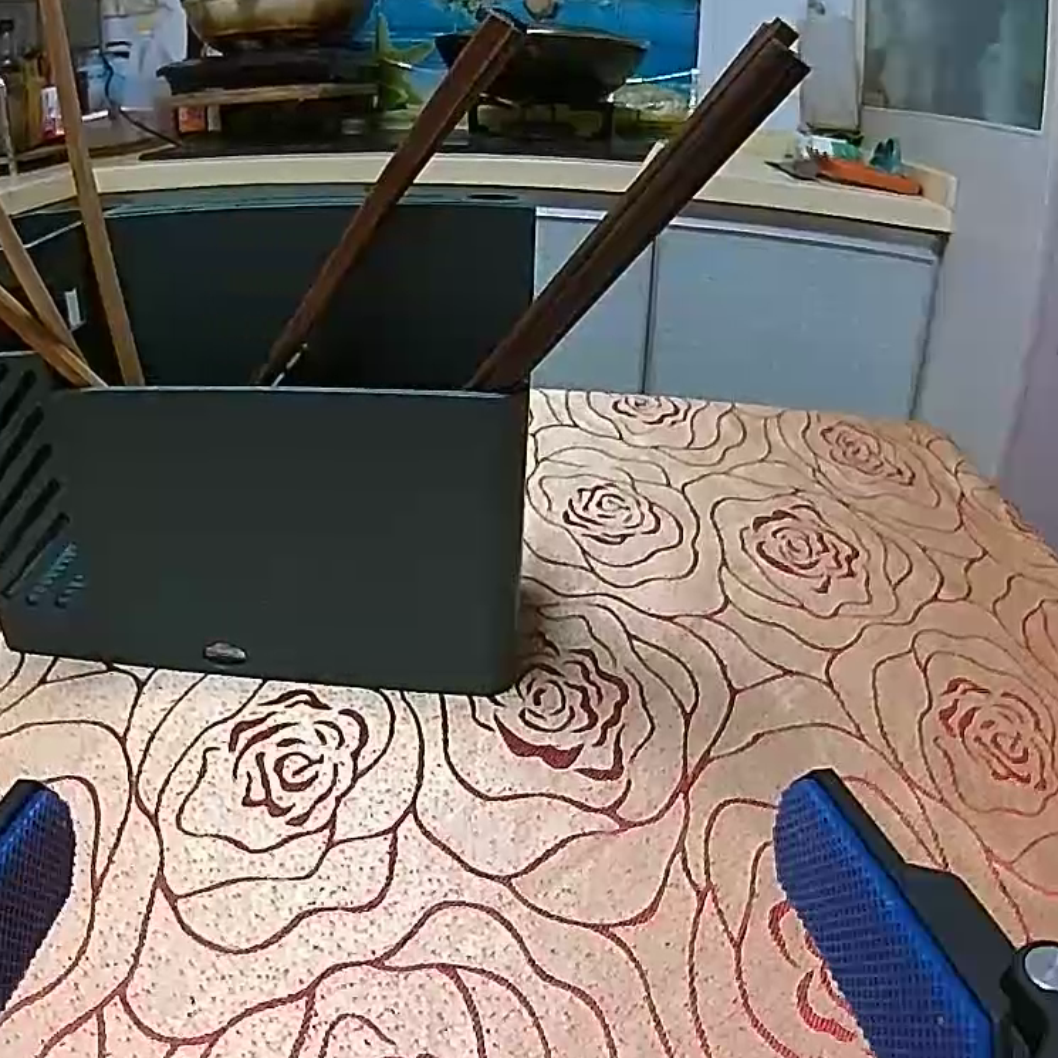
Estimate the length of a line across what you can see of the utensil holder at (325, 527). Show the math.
Real span ≈ 17.0 cm
Edges: (223, 198), (223, 671)
Span in pixels = 671 - 198 = 473 px
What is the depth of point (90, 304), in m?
0.29
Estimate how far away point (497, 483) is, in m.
0.27
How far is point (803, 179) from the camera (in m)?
1.01
